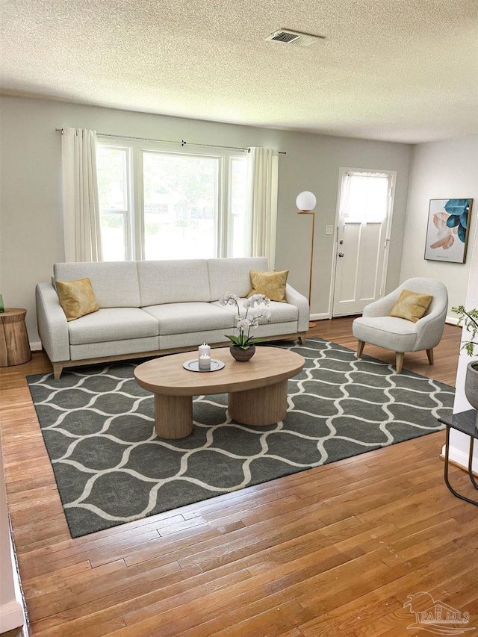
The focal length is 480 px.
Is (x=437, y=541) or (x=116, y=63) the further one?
(x=116, y=63)

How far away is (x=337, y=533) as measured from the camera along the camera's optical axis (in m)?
2.28

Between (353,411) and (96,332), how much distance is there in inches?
91.8

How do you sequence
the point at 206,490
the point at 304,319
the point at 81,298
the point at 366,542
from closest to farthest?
1. the point at 366,542
2. the point at 206,490
3. the point at 81,298
4. the point at 304,319

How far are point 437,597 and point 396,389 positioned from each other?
2.44m

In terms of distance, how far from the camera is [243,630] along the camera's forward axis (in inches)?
68.3

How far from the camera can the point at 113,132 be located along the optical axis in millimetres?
5156

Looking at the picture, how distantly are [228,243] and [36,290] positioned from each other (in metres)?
2.35

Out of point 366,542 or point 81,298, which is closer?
point 366,542

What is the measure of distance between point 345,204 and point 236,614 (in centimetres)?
593

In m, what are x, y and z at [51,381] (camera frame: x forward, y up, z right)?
(4.23, -0.55, -1.63)

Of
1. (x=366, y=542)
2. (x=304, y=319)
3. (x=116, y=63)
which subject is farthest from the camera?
(x=304, y=319)

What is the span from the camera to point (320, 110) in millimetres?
4898

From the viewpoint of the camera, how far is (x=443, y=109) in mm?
4762

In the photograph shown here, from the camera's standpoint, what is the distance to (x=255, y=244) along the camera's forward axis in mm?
6098

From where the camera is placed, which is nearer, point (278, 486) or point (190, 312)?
point (278, 486)

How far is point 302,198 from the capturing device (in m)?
6.02

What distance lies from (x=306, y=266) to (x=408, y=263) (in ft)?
6.03

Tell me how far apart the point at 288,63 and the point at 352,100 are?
50.9 inches

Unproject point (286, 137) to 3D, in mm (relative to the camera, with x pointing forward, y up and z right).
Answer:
(6195, 2319, 606)

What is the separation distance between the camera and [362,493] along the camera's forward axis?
262 centimetres

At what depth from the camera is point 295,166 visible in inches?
250

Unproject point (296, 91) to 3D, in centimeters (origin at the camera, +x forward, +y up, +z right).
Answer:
(416, 195, 49)
